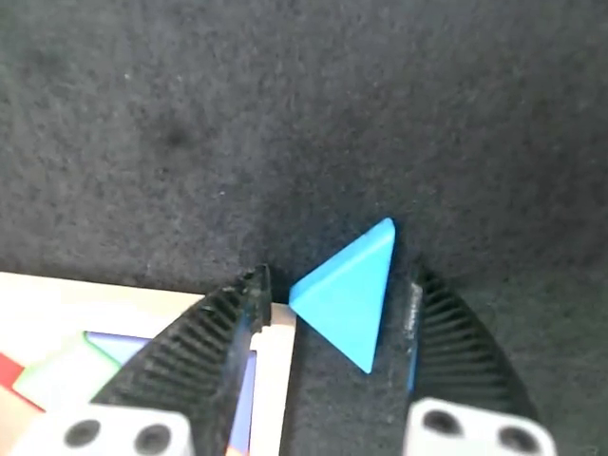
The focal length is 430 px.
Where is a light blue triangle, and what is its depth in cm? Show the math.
Location: (338, 298)
Edge pixels: (298, 281), (384, 297)
Size in the image = sqrt((384 - 298)^2 + (297 - 281)^2) = 87 px
Actual size: about 2.4 cm
Depth = focal length * actual size / size in the image = 430 * 2.4 / 87 = 11.9 cm
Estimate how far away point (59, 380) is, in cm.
12.6
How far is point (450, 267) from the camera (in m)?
0.117
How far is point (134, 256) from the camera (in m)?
0.119
